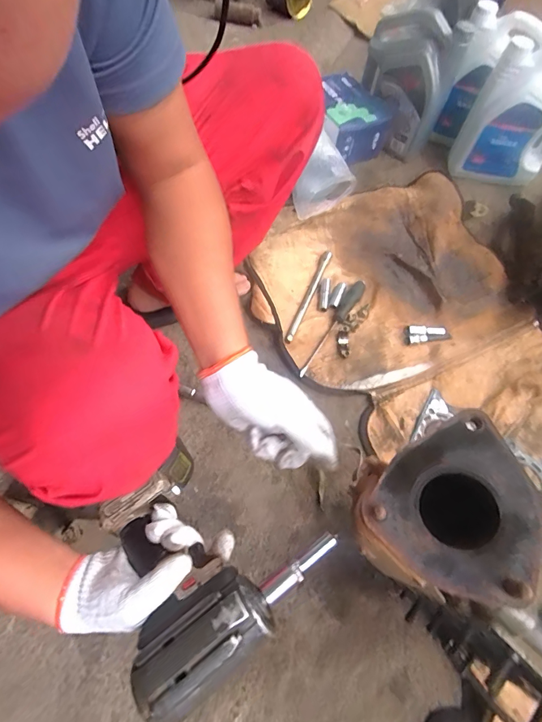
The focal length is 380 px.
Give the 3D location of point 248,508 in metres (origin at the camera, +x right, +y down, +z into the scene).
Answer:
(-0.037, 0.248, 0.628)

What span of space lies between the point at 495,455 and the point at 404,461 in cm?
6.3

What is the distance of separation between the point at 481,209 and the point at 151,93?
937 millimetres

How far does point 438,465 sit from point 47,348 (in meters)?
0.301

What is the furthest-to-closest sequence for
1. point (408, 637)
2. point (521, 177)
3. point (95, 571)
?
point (521, 177)
point (408, 637)
point (95, 571)

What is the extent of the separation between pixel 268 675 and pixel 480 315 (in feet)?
2.514

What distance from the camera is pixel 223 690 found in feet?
1.714

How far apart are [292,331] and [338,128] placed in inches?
22.10

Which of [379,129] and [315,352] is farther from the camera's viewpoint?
[379,129]

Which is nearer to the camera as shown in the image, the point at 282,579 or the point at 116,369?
the point at 116,369

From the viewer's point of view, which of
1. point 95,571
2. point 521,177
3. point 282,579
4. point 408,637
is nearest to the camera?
point 282,579

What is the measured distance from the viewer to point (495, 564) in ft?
0.811

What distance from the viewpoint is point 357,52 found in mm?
1377

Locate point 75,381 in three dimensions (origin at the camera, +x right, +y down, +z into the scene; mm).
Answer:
(-135, 14, 260)

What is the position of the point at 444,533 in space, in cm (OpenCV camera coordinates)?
(12.1, 12.1, 26.3)

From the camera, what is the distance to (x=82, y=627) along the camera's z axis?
34.0 cm

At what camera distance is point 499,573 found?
0.802ft

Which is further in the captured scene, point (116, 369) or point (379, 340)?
point (379, 340)

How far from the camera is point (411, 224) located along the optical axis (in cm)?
93.0

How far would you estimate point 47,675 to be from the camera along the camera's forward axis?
20.40 inches

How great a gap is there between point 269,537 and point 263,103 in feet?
2.047

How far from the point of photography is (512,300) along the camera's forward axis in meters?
0.819

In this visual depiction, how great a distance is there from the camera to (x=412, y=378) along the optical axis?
736 millimetres
